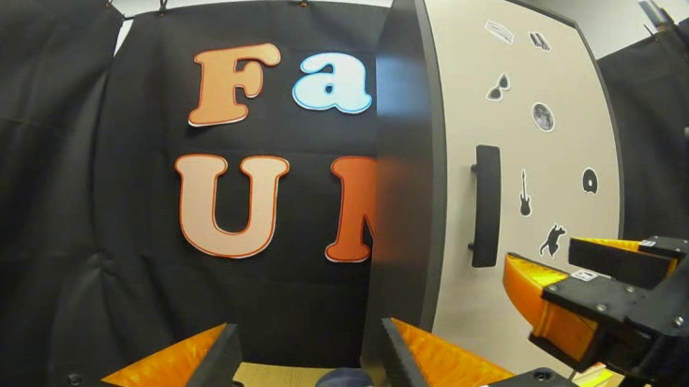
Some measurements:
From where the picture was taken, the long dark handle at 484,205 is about 330 millimetres away.
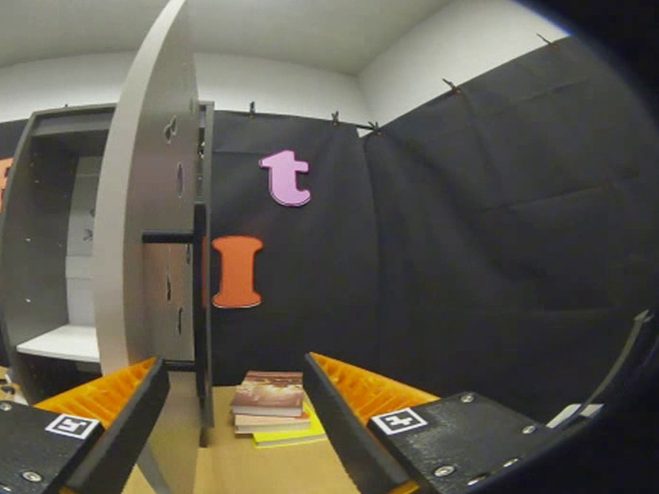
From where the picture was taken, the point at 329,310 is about 1022 millimetres away.
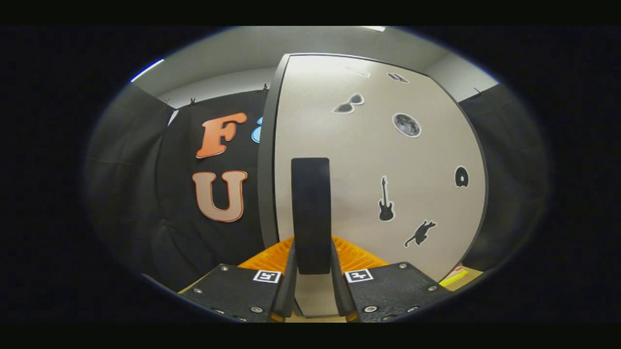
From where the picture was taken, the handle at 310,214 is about 116 millimetres away.
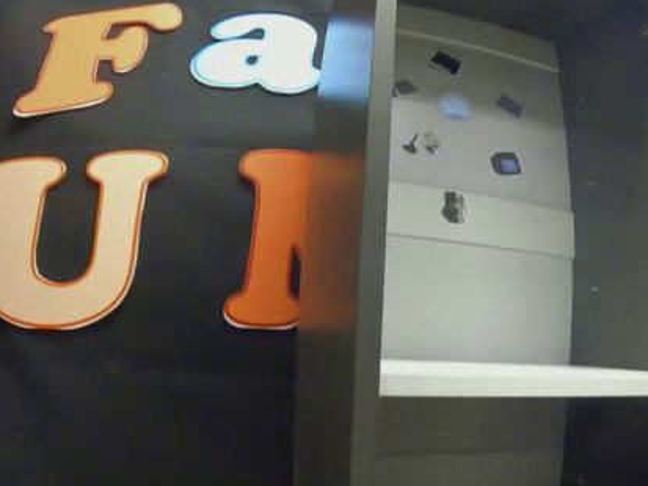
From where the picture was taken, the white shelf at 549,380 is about 284 millimetres away.
